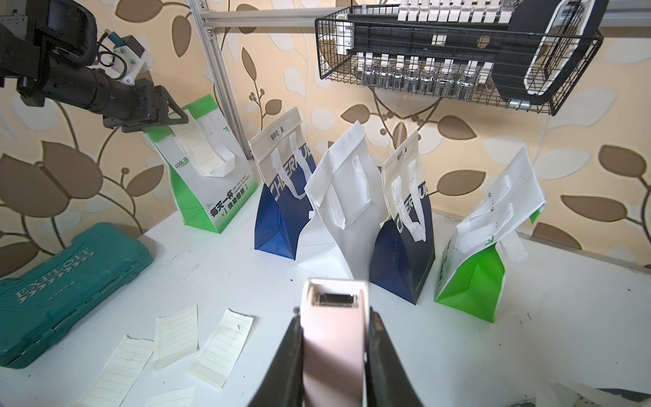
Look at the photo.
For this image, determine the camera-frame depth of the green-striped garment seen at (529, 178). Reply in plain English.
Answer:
This photo doesn't show any green-striped garment.
